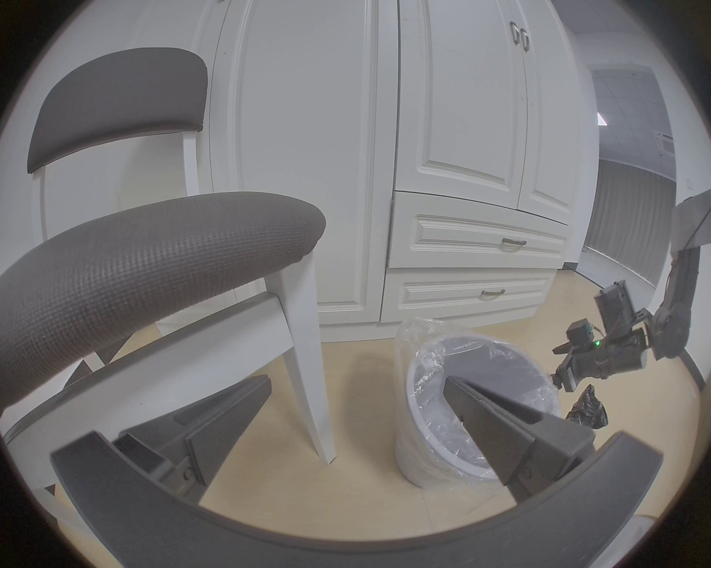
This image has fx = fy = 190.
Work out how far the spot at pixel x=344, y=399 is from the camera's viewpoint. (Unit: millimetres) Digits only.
423
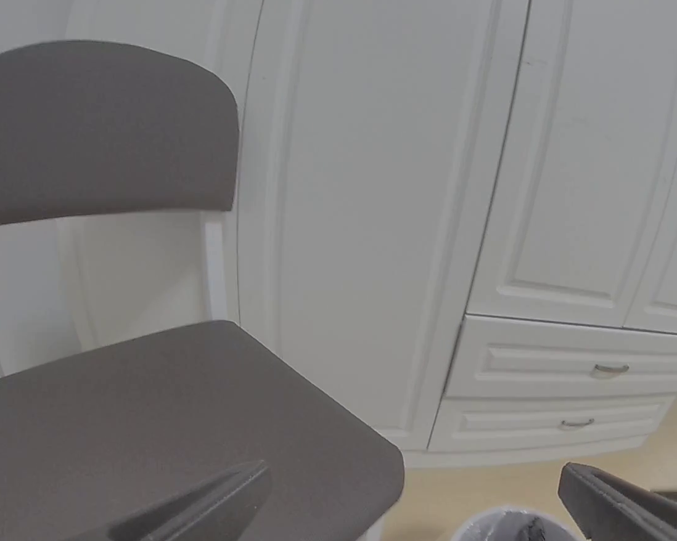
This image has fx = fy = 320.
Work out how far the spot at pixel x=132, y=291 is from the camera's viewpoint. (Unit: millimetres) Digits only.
562
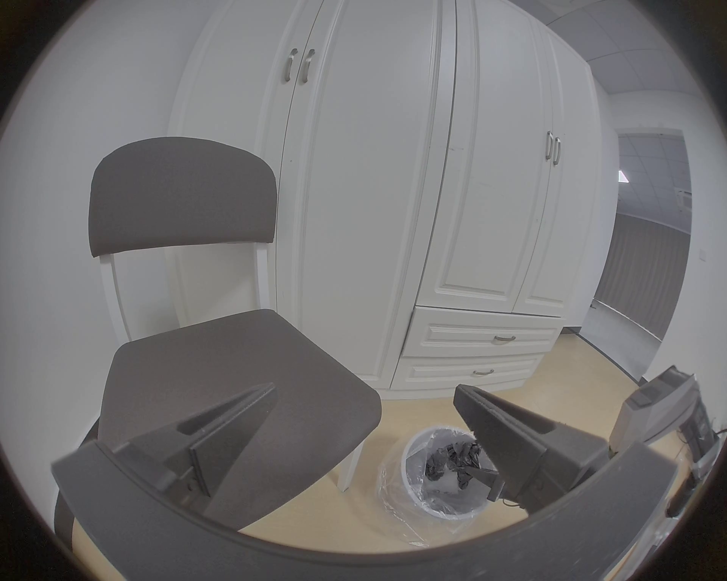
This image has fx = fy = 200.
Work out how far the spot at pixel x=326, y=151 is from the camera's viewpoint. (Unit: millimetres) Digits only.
398
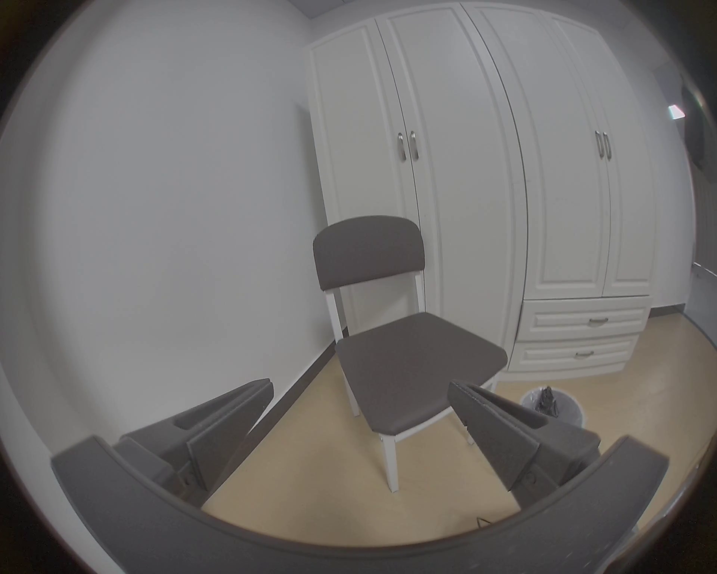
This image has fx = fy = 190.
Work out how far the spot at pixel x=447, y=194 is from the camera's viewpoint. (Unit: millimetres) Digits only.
609
